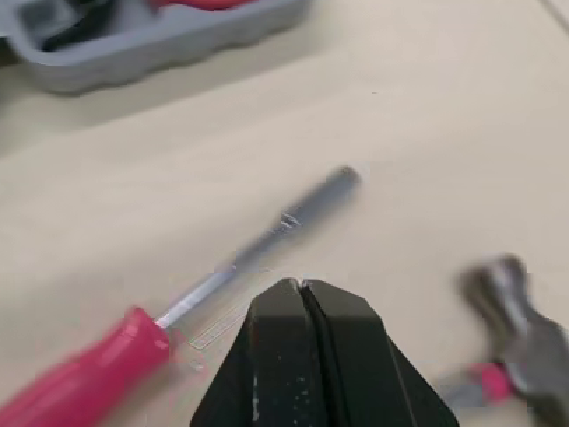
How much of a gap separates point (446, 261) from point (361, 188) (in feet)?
0.127

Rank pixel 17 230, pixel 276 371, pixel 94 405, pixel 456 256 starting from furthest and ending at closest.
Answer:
pixel 456 256
pixel 17 230
pixel 94 405
pixel 276 371

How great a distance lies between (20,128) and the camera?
17.9 centimetres

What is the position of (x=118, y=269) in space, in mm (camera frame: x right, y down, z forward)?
(-52, 17, 167)

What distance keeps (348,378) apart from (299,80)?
160 millimetres

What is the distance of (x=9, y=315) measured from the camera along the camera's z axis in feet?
0.508

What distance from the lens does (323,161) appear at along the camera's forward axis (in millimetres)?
198

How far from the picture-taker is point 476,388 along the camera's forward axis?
0.545 feet

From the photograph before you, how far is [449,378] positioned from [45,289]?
128mm

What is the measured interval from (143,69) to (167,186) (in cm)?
4.4

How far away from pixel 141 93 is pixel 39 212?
56mm

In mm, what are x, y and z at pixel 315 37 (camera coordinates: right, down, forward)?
(12, -68, 220)

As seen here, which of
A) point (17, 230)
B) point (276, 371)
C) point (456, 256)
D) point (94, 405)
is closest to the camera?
point (276, 371)

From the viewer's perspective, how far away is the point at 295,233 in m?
0.183

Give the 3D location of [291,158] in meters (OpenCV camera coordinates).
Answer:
(0.002, -0.019, 0.196)

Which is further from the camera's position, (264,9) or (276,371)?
(264,9)

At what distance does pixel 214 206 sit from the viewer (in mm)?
182

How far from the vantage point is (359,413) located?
6.1cm

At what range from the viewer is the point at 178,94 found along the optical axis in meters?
0.197

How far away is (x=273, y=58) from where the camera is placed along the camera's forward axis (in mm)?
211

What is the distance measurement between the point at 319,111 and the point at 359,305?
0.135 m

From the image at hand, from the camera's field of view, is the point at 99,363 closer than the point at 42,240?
Yes

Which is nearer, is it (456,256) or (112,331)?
(112,331)
